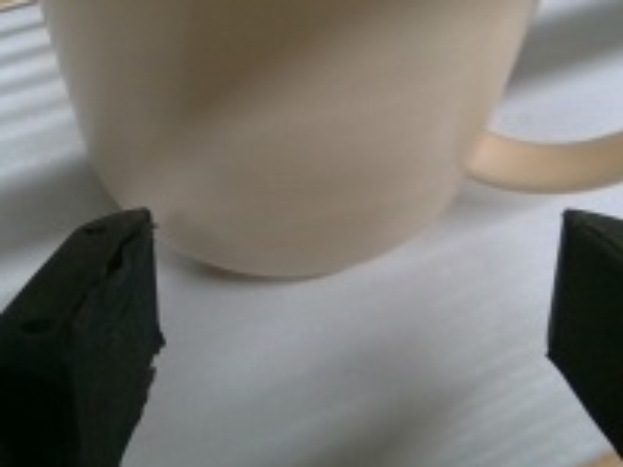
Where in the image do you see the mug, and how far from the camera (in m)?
[283,32], 0.082 m

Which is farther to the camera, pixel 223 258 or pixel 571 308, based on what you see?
pixel 223 258

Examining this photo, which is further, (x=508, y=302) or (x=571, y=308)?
(x=508, y=302)

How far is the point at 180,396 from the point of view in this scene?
12.7 centimetres

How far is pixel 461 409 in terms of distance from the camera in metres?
0.13

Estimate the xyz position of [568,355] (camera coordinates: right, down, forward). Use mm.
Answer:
(35, 17, 96)

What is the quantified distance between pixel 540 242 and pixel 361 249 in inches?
1.65

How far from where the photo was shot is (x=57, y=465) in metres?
0.07

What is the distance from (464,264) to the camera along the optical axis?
14.3 centimetres

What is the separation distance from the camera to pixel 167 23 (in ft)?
0.27

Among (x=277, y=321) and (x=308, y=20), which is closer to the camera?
(x=308, y=20)

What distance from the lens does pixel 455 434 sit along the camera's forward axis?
0.416ft

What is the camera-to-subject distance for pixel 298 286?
139mm

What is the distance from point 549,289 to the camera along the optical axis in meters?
0.14

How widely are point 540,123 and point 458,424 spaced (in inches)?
2.95

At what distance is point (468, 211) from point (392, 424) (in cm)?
5.0

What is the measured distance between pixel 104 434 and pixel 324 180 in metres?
0.05

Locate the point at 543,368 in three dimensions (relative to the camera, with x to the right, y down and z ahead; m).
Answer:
(0.045, 0.026, 0.134)
